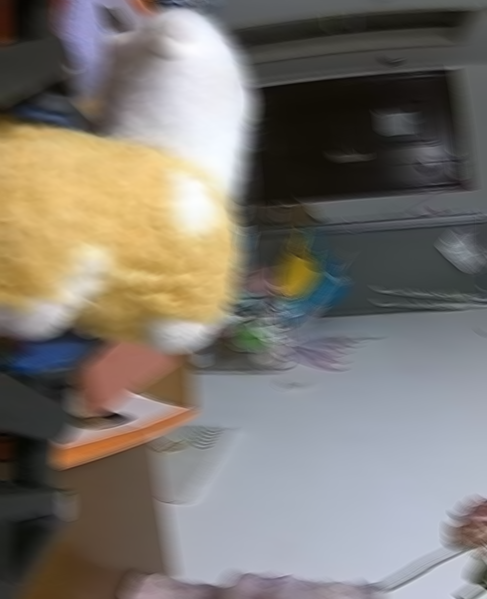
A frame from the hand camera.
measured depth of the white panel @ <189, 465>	1.20 m
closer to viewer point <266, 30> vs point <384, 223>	point <384, 223>
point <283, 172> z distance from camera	4.61 m
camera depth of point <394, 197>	4.42 m
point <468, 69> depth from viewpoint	3.97 m
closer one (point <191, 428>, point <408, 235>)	point <191, 428>
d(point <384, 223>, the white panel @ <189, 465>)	2.07 m
